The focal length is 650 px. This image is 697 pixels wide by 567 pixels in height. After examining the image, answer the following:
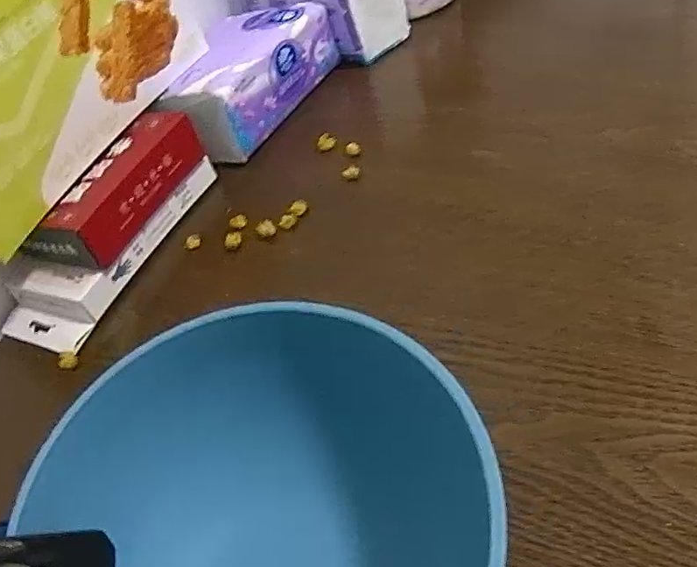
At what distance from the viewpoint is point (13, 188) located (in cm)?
35.3

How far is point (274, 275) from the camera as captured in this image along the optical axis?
0.367m

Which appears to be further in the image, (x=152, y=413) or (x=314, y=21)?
(x=314, y=21)

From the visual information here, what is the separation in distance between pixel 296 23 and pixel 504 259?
0.855ft

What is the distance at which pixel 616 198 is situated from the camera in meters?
0.345

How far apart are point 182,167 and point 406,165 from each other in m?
0.144

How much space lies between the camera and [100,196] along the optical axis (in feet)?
1.216

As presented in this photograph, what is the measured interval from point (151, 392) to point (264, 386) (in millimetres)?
37

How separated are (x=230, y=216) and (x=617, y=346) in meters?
0.253

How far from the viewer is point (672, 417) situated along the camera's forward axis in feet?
0.802

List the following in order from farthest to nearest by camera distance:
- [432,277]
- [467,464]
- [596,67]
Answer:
1. [596,67]
2. [432,277]
3. [467,464]

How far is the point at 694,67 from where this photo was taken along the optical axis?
434mm

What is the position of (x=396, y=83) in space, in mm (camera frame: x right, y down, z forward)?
(31, -156, 490)

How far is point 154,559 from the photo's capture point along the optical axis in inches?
7.47

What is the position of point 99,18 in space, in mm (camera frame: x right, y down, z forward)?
(-161, -175, 371)

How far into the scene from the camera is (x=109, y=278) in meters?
0.385

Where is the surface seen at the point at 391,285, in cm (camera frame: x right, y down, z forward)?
(2.2, 0.1, 33.7)

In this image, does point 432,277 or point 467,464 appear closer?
point 467,464

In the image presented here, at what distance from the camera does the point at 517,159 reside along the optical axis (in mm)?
387

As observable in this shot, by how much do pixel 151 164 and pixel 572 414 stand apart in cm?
28.7

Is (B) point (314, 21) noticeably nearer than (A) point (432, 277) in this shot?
No

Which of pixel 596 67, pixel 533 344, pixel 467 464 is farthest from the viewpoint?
pixel 596 67

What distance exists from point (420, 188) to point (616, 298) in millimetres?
140
